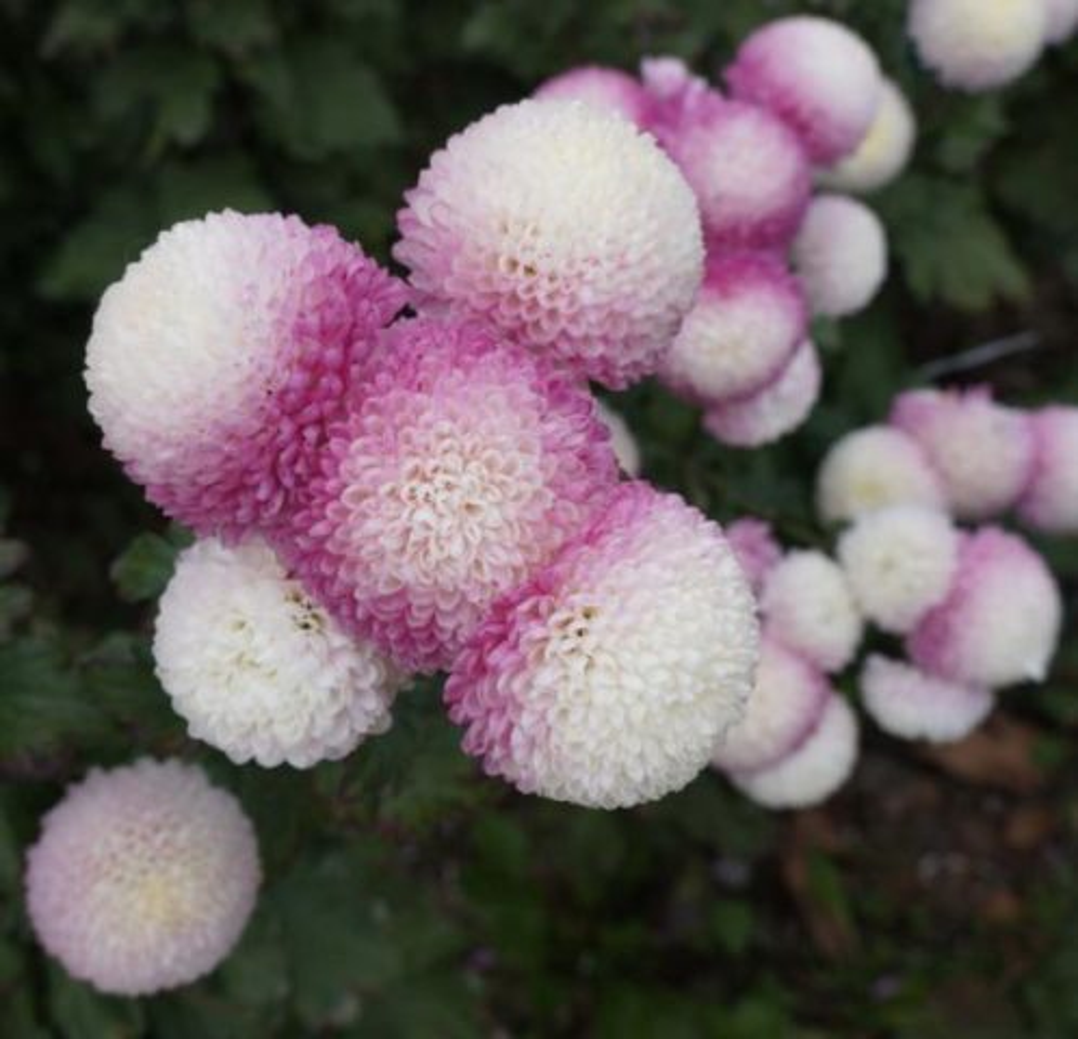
What's the distance to the round white bloom at (559, 237) from the camera position in cm? Answer in JSON. Answer: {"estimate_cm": 30.8}
How far does the round flower shape at (447, 488) lie from the point of view of this shot in cm? Answer in JSON. Answer: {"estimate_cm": 28.9}
Give the depth of pixel (230, 488) relative to the camera. Give it in cm. Answer in JSON. Answer: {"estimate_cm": 30.0}
Where along the depth axis is the white pompom flower at (265, 661), counting from the camera in cm? Answer in JSON. Answer: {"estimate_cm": 30.2}
Let me check the distance from the round white bloom at (559, 237) to the white pompom flower at (265, 661). Give it in cm. Answer in JSON. Answer: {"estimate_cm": 6.9}
What's the distance from my viewpoint to pixel (524, 306) in cm? Answer in JSON. Answer: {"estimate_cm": 31.2}
Tell me how far into the scene pixel (332, 620) sits, measured from the camera. Give it in cm. Answer in JSON. Answer: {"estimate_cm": 30.5}
